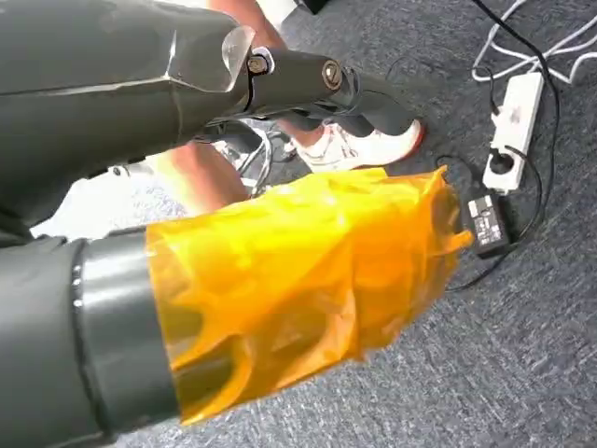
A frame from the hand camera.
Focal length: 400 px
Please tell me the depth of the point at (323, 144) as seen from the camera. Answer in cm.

Its depth is about 82.0 centimetres.

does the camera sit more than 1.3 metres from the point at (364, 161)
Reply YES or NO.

NO

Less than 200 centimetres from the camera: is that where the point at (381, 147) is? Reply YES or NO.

YES

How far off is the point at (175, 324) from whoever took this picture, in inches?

3.2 inches from the camera.

